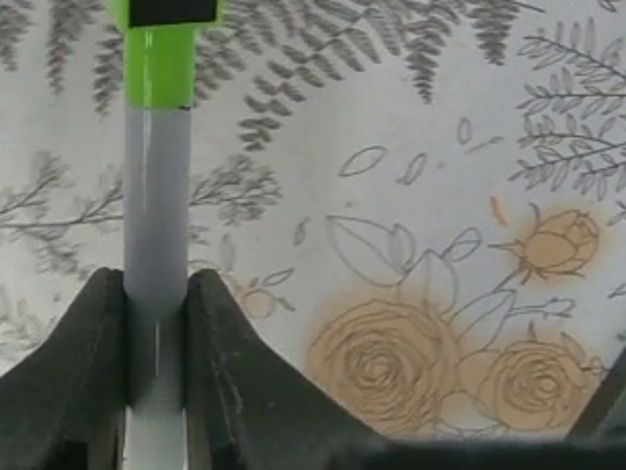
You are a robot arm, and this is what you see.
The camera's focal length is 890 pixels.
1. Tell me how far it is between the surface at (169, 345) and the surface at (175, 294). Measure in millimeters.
8 mm
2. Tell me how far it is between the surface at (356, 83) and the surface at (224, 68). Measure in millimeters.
33 mm
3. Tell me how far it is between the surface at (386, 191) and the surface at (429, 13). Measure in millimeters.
45 mm
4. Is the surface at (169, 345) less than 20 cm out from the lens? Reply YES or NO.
YES
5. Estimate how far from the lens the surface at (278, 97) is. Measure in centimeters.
22.2 cm
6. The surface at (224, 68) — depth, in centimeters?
21.8 cm
